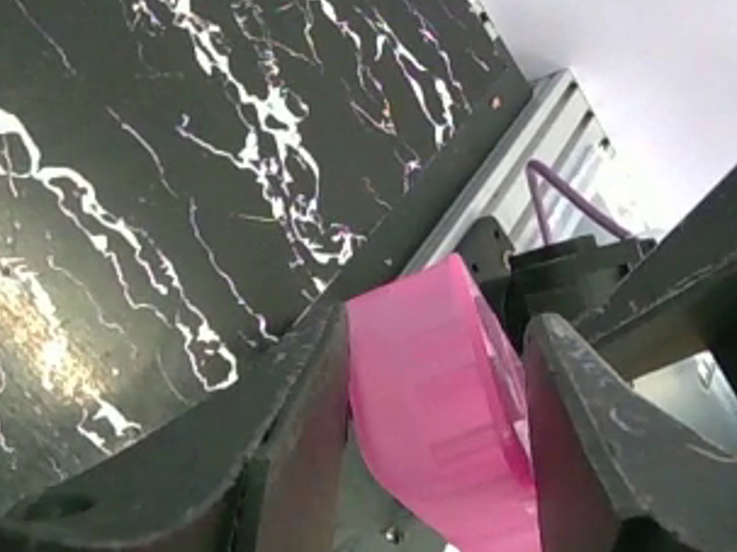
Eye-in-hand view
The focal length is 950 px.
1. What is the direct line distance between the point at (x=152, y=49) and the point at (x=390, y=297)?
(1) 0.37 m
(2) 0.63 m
(1) 0.37 m
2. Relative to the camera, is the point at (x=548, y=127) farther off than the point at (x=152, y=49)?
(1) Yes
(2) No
(1) Yes
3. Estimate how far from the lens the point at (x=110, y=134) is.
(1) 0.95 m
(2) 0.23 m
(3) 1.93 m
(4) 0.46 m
(4) 0.46 m
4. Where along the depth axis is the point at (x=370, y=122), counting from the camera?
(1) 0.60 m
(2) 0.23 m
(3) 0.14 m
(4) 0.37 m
(1) 0.60 m
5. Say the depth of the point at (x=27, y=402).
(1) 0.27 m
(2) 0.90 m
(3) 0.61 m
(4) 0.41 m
(4) 0.41 m
